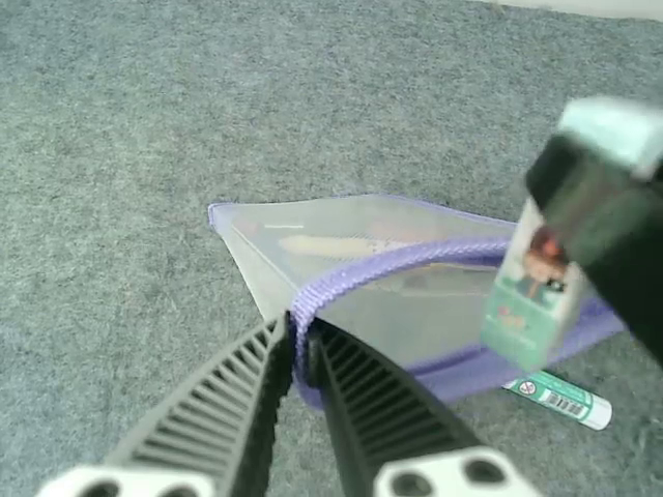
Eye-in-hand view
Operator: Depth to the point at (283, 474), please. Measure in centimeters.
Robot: 26.6 cm
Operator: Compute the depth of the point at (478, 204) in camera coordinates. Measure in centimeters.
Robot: 34.9 cm
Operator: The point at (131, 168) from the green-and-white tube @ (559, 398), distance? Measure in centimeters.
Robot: 31.5 cm
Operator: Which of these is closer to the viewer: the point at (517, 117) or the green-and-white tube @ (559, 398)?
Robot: the green-and-white tube @ (559, 398)
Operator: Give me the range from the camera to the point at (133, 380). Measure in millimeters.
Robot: 275 mm
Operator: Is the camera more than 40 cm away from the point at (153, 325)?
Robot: no
